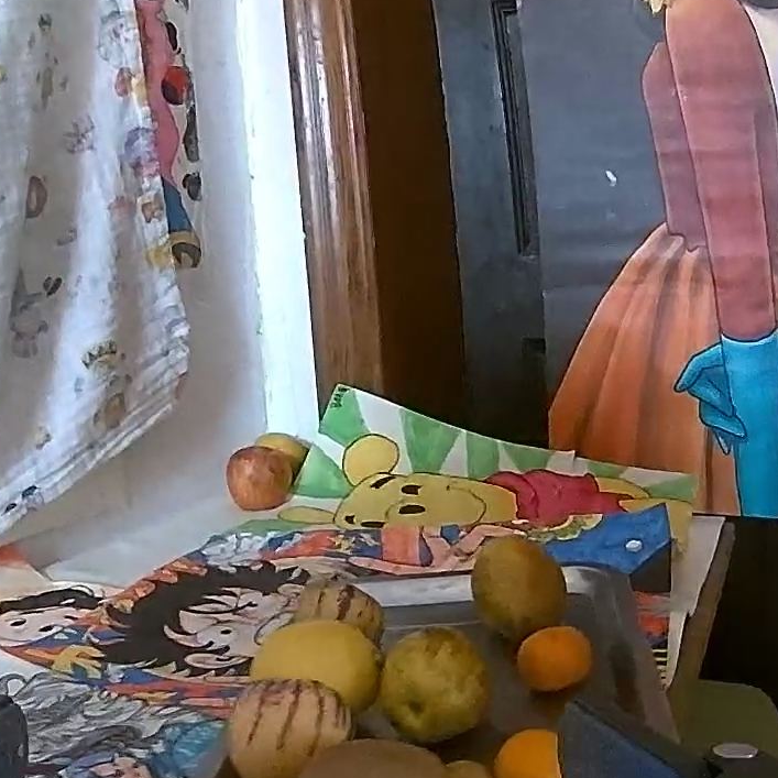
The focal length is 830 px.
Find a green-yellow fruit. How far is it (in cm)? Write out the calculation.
Location: (435, 682)
Edge pixels: (374, 705), (487, 667)
Span in the image = sqrt((487 - 374)**2 + (705 - 667)**2) = 119 px
Physical span ~ 5.1 cm
Depth = focal length * physical span / span in the image = 830 * 5.1 / 119 = 35.6 cm
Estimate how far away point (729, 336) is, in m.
0.83
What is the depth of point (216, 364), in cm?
80.8
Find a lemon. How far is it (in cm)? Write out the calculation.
Location: (317, 660)
Edge pixels: (265, 638), (380, 677)
Span in the image = sqrt((380 - 265)**2 + (677 - 638)**2) = 121 px
Physical span ~ 5.6 cm
Depth = focal length * physical span / span in the image = 830 * 5.6 / 121 = 38.4 cm
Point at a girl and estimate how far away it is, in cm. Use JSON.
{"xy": [757, 187], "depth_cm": 76.4}
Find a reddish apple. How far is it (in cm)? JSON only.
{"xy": [262, 473], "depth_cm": 75.7}
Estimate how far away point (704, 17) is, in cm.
72.7
